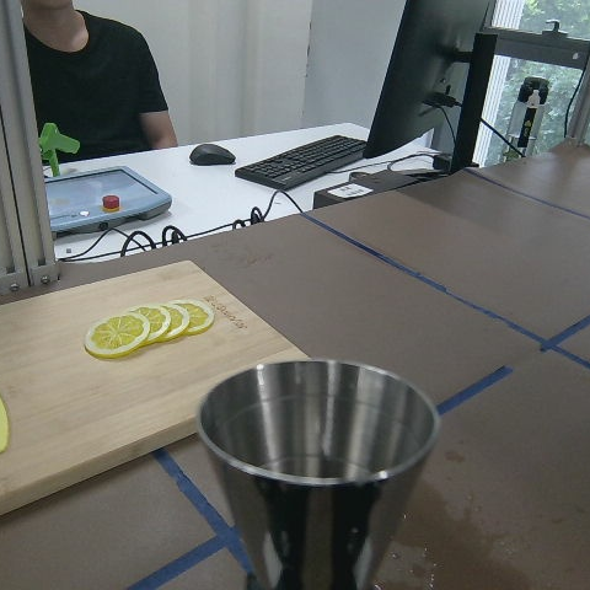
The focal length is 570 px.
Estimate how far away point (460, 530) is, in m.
0.38
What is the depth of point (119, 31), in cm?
146.1
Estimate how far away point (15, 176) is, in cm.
55.1
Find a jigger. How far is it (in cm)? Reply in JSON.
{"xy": [320, 445], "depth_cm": 14.7}
